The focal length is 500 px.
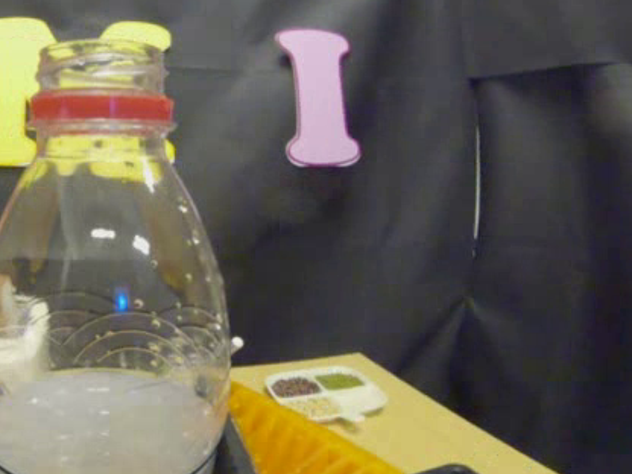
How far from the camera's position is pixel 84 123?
0.084 meters

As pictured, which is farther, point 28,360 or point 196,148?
point 196,148

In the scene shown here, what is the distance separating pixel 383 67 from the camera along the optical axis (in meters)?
1.034

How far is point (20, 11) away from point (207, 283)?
85.2 cm

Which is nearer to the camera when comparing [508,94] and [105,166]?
[105,166]

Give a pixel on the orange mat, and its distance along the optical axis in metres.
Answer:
[290,456], 0.104 metres

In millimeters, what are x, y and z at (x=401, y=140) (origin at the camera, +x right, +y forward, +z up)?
(197, 1061, 226)

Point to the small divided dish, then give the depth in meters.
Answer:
[322, 389], 0.741 meters

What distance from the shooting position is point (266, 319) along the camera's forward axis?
3.046ft

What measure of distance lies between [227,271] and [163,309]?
2.613 feet

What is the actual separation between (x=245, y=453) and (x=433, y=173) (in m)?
1.066

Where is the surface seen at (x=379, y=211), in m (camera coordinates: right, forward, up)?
(0.134, 1.037, 0.056)

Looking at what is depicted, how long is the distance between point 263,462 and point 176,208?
0.067 m

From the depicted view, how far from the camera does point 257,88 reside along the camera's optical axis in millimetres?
877

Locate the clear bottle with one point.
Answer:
(96, 357)

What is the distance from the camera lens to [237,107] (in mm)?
859

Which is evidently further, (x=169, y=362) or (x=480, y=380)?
(x=480, y=380)

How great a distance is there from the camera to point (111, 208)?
3.41 inches

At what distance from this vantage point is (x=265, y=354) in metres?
0.938

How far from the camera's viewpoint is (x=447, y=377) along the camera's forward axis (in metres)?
1.224
